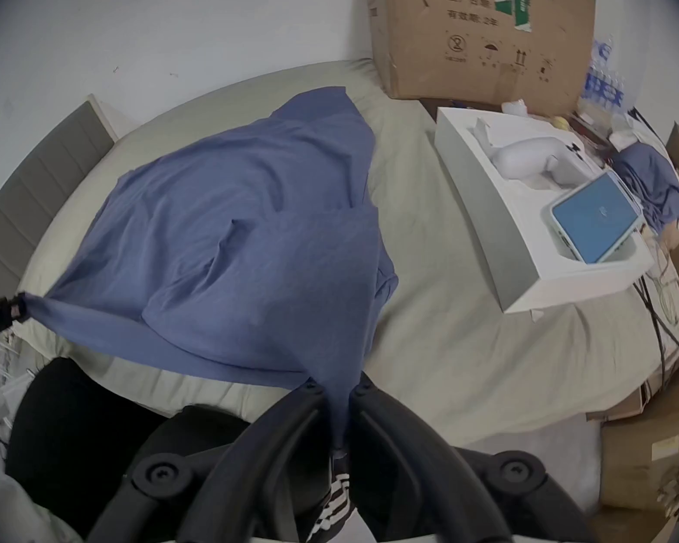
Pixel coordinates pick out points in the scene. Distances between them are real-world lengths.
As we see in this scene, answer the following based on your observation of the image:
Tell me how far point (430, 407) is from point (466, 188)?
228mm

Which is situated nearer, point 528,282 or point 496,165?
point 528,282

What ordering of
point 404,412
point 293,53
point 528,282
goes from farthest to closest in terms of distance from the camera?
1. point 293,53
2. point 528,282
3. point 404,412

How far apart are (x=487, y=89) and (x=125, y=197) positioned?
2.755 ft

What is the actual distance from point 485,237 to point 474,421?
169mm

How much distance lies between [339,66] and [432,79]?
50.2cm

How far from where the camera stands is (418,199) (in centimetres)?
27.0

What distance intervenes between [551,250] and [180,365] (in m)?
0.335

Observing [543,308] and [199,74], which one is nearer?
[543,308]

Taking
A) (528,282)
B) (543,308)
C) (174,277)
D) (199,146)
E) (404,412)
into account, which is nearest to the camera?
(404,412)

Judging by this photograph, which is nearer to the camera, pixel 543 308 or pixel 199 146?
pixel 543 308

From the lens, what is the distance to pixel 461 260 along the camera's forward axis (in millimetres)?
222

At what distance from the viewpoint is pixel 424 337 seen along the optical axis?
0.624 feet

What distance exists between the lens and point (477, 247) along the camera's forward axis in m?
0.227

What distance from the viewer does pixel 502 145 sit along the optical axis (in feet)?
0.668

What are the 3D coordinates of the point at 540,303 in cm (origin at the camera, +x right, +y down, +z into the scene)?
(18.0, 2.9, 17.3)

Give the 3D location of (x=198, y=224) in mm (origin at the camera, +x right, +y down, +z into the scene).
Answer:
(-180, -60, 279)

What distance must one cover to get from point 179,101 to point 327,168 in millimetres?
1222

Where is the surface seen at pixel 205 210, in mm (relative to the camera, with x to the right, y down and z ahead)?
(-177, -80, 288)

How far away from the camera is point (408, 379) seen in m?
0.175

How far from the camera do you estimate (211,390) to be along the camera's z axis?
0.615ft

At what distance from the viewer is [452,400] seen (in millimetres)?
160

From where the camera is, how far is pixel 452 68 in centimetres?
37.5
